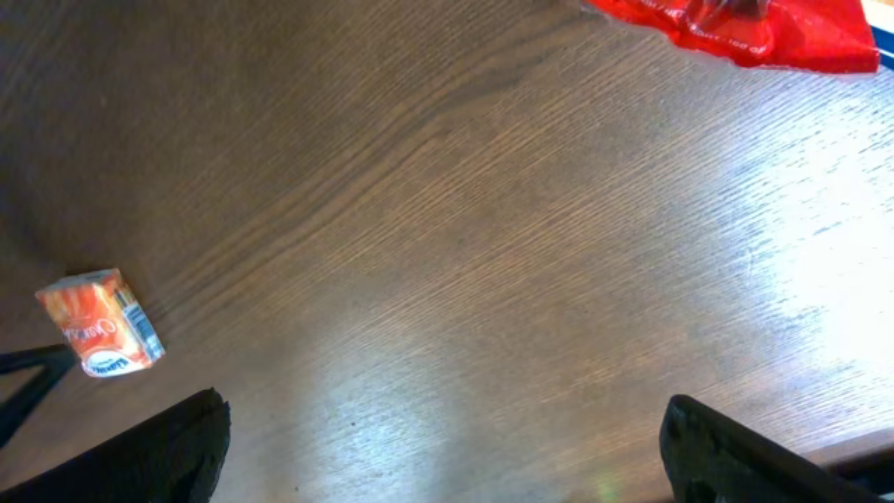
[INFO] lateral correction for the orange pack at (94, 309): Left
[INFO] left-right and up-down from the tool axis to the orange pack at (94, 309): 24.1 centimetres left, 9.4 centimetres down
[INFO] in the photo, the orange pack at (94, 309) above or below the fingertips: Above
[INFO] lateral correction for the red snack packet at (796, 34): Right
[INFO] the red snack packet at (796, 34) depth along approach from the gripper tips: 8.0 centimetres
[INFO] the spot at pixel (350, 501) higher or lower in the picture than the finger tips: Lower
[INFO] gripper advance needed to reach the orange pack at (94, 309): 19.0 centimetres
